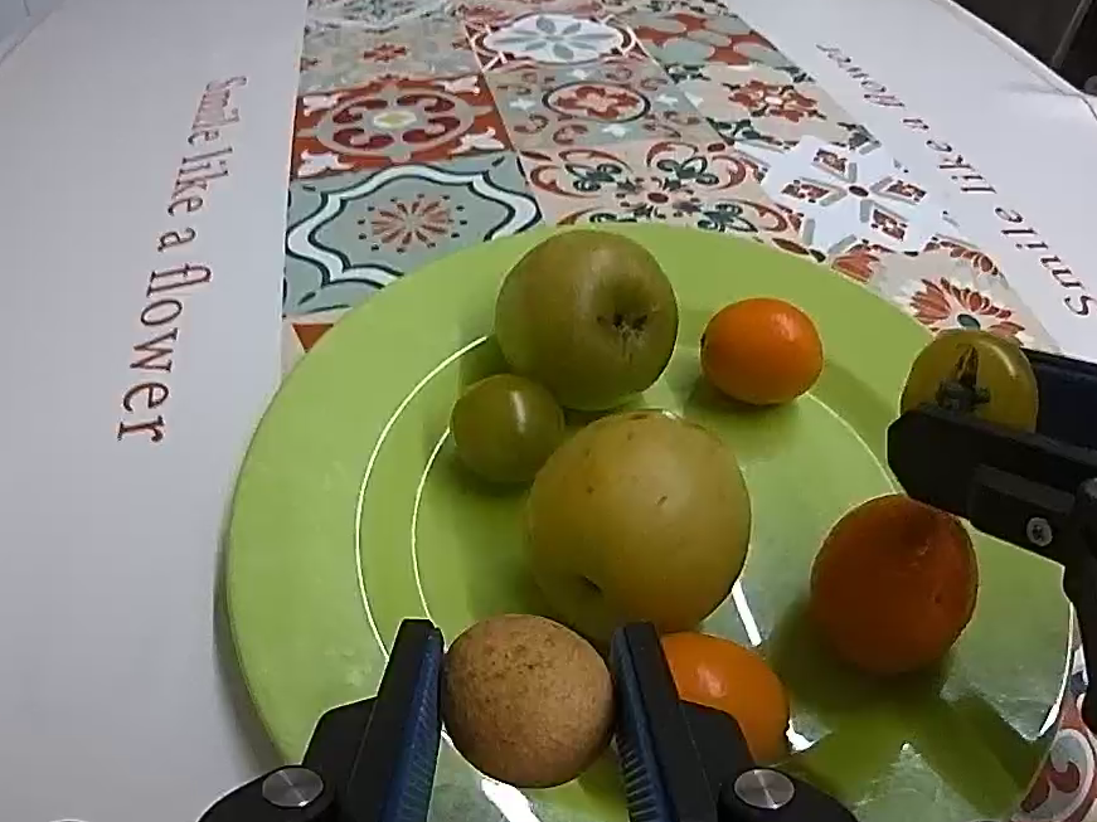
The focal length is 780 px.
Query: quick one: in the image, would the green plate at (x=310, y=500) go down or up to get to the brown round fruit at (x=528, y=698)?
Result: down
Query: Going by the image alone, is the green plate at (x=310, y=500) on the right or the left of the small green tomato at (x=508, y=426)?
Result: left
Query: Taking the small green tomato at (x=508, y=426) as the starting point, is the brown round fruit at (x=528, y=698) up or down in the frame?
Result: down
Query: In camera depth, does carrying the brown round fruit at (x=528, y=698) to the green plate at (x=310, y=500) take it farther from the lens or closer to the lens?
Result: farther
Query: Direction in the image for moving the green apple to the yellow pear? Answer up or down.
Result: down
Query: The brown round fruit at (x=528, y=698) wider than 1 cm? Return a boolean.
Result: true
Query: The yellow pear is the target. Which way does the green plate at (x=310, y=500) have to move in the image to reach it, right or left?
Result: right
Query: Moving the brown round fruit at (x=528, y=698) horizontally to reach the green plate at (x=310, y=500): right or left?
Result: left
